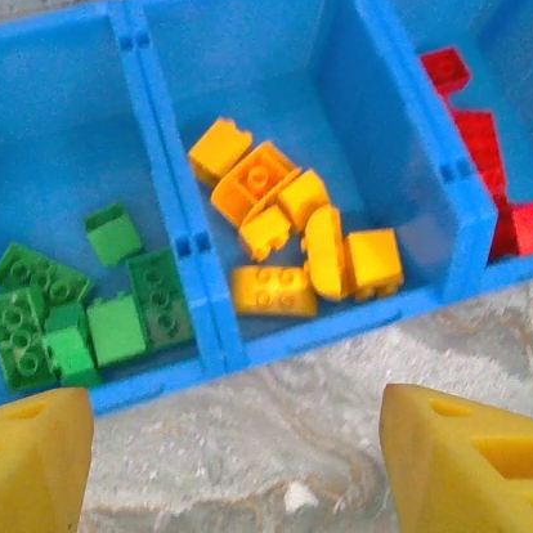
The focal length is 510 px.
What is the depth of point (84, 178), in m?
0.393
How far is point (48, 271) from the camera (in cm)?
34.8
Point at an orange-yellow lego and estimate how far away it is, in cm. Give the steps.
Position in the image: (280, 291)
Endpoints: (274, 315), (275, 267)
Size in pixels = sqrt((275 - 274)^2 + (315 - 267)^2) = 48 px
True size ≈ 3.3 cm
Depth = focal length * true size / size in pixels = 510 * 3.3 / 48 = 35.1 cm
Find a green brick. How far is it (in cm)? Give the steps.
Position in the image: (153, 272)
Endpoints: (148, 253), (172, 344)
Size in pixels = sqrt((172 - 148)^2 + (344 - 253)^2) = 94 px
True size ≈ 6.4 cm
Depth = focal length * true size / size in pixels = 510 * 6.4 / 94 = 34.7 cm
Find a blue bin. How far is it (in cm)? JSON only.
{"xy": [19, 126], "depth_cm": 38.2}
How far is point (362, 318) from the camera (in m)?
0.312
